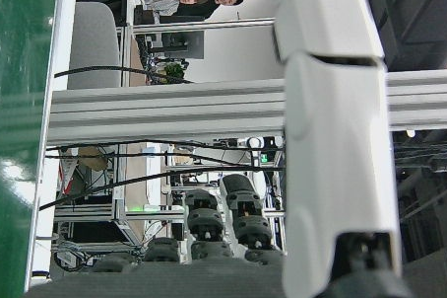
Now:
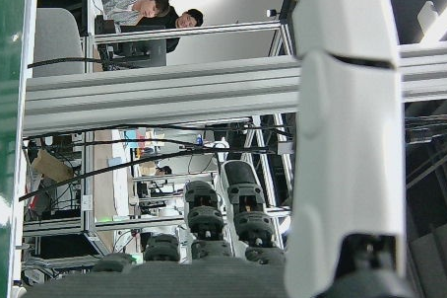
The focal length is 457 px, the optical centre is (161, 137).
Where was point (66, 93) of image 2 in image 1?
[91, 107]
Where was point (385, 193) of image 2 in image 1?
on the gripper
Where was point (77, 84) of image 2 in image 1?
[102, 98]
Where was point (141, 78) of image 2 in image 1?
[164, 95]
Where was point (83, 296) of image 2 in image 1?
on the gripper
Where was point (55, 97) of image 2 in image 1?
[81, 110]
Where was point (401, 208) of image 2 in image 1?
on the gripper
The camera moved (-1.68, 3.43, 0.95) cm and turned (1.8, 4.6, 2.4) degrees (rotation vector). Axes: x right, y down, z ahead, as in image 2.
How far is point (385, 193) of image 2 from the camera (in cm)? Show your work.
In image 1: it moves with the camera, so can't triangulate
Depth by eye ≈ 6.5 cm
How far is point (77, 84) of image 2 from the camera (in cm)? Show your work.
In image 1: (102, 98)
Lens distortion: small
Corrected for the turn = (102, 98) rotated by (-1.8, -4.6, -2.4) degrees = (63, 115)
Disparity in y = 115 − 84 = 31 px
Pixels from centre = 115 − 137 = -22 px
Depth = (focal length × move down − pixels from centre × move ahead) / disparity = (457 × 3.43 − (-22) × 0.95) / 31 = (1567.51 − (-20.9)) / 31 = 1588.41 / 31 = 51.2 cm
